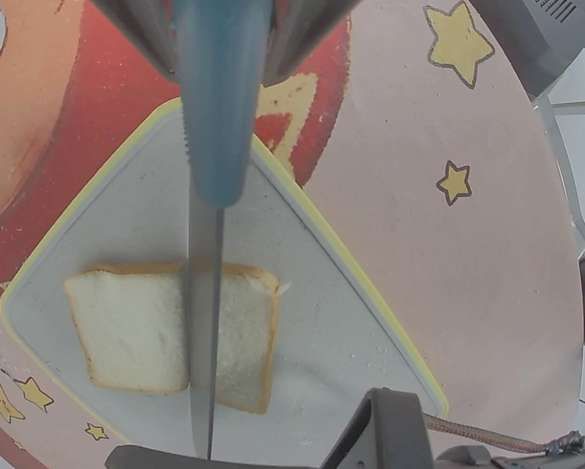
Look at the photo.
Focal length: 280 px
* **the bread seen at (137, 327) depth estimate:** 115 mm
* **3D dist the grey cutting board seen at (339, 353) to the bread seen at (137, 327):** 105 mm
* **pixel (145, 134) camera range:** 103 mm
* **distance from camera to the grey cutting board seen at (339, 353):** 146 mm
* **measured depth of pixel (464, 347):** 161 mm
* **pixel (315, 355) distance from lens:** 144 mm
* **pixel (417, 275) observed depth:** 141 mm
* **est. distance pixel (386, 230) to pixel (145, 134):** 118 mm
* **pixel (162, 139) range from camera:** 105 mm
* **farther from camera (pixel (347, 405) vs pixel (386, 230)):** Pixel (347, 405)
